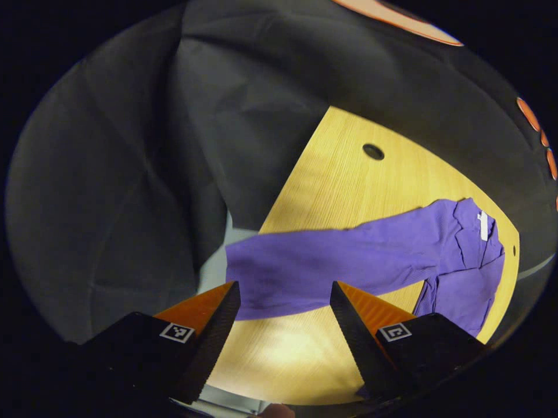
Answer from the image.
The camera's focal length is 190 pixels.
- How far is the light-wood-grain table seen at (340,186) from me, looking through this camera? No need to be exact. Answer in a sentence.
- It's roughly 30cm from the lens.
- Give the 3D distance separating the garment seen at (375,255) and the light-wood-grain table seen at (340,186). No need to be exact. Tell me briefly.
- Roughly 14cm in a straight line.
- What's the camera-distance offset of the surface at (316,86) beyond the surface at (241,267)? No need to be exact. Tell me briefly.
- Looks like 16cm.
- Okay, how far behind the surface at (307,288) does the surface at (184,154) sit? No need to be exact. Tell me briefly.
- Roughly 32cm.
